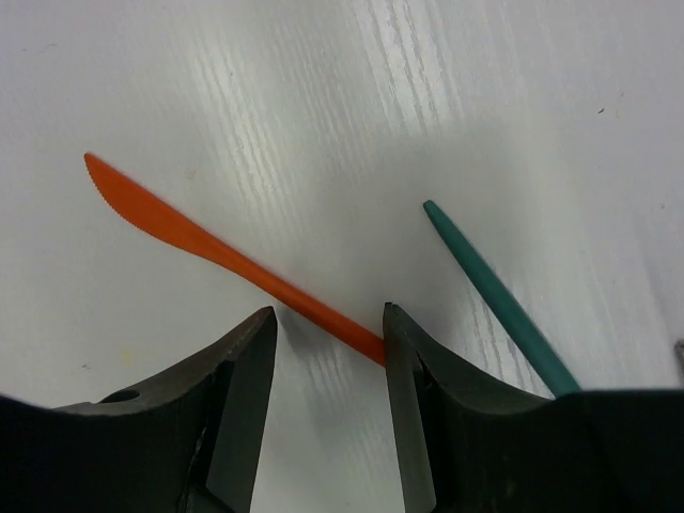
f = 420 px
distance from camera to the point at column 55, row 212, in metres? Just the number.
0.162
Please tell me the depth of the point at column 391, row 401 as seen from the camera. Give it in metres. Just the number.
0.131
What is the depth value of the point at column 251, row 180, in metres? Just the number.
0.146
How far into the scene is the point at column 453, row 142, counting from the camera, in metres? Just the number.
0.132
The point at column 449, row 401 or the point at column 338, row 419: which one is nearer the camera?
point at column 449, row 401
